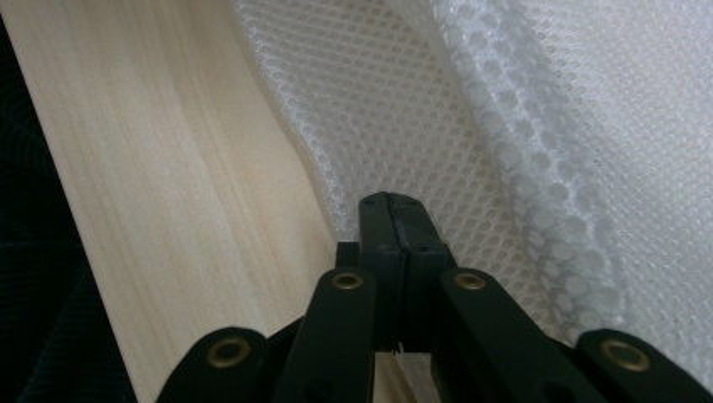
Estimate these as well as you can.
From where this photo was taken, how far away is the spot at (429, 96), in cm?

That's 11.0 cm.

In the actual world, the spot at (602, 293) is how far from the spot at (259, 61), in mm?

~121 mm

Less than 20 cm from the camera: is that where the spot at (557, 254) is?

yes

